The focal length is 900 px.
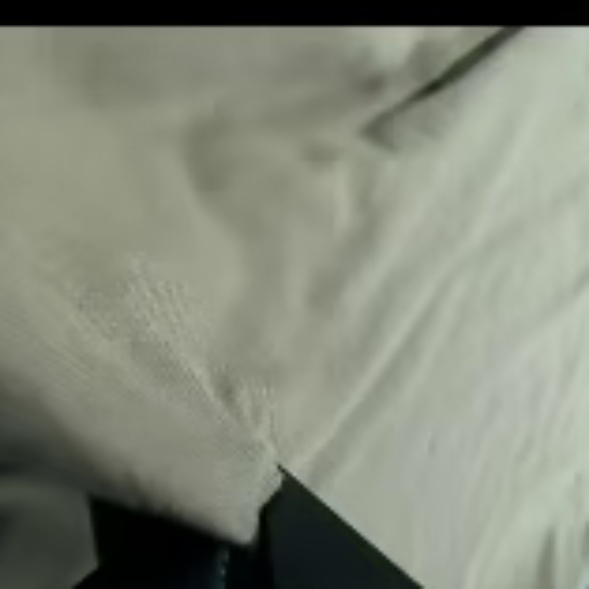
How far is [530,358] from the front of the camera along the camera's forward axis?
14.59 inches

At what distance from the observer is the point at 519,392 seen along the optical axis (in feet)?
1.20

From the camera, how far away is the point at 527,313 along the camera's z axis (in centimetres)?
36.3

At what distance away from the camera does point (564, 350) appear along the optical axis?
0.40 metres

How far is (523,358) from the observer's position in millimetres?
365

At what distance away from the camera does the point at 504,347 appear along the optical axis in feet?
1.15

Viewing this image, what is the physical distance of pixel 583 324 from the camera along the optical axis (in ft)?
1.34
